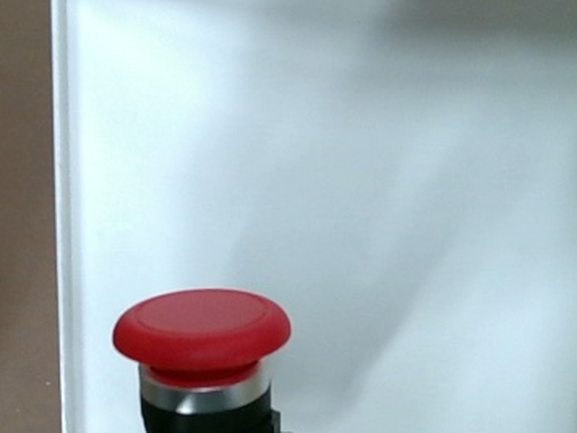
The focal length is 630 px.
<question>How wide is the red button @ [195, 336], for grasping purposes (cm)?</question>
<answer>3.8 cm</answer>
